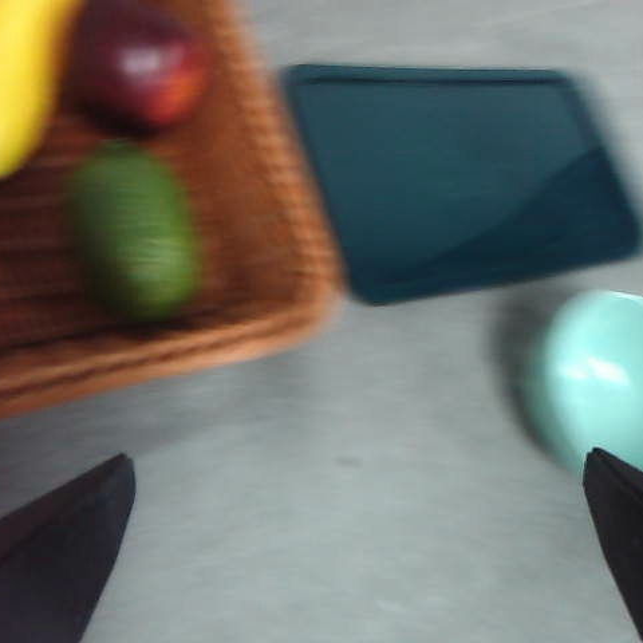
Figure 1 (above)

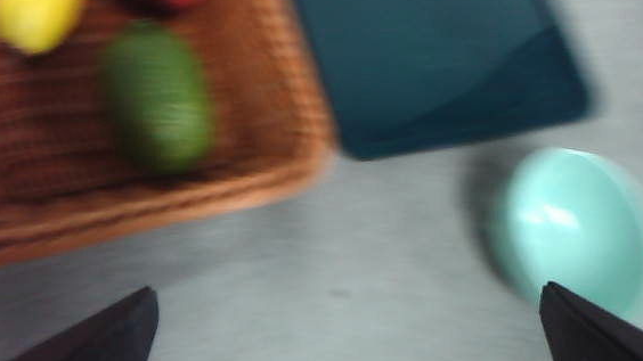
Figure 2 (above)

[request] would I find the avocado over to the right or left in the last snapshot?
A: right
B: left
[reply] B: left
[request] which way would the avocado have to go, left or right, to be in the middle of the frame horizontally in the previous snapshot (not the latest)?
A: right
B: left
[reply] A: right
